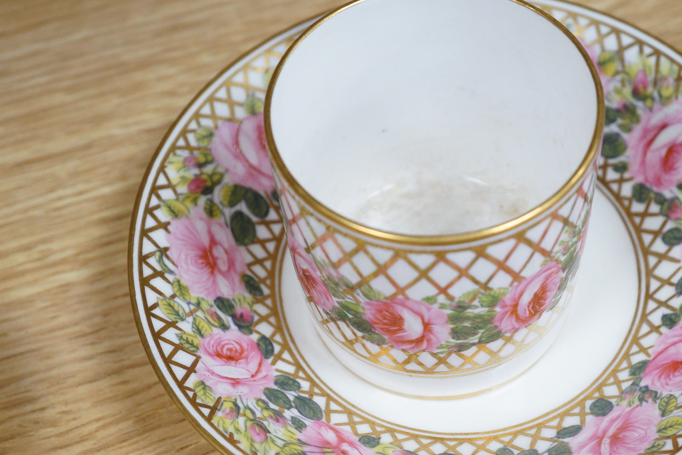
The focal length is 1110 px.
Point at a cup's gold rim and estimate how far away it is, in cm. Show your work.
Position in the image: (437, 237)
Opposite edges: (266, 145), (602, 129)
Size in the image = sqrt((602 - 266)^2 + (145 - 129)^2) = 336 px
Real size ≈ 6.2 cm
Depth = focal length * real size / size in the image = 1110 * 6.2 / 336 = 20.5 cm
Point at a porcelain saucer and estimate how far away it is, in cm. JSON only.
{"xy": [525, 430], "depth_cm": 23.6}
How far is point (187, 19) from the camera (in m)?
0.33
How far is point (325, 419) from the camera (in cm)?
23.9
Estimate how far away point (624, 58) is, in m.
0.28
